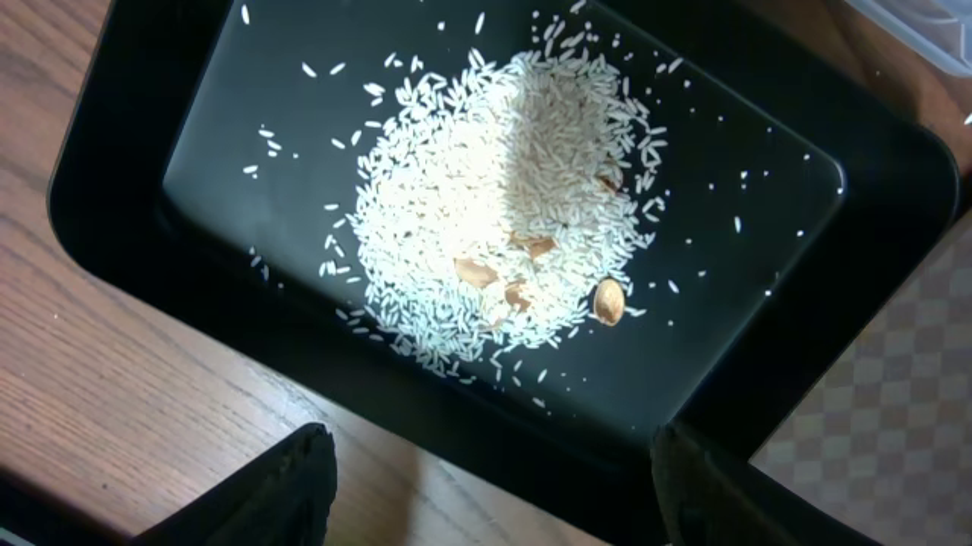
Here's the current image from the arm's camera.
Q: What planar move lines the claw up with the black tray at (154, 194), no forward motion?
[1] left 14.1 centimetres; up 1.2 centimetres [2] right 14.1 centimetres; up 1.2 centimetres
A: 1
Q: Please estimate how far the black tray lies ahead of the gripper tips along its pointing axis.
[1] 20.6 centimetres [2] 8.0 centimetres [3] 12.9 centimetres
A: 3
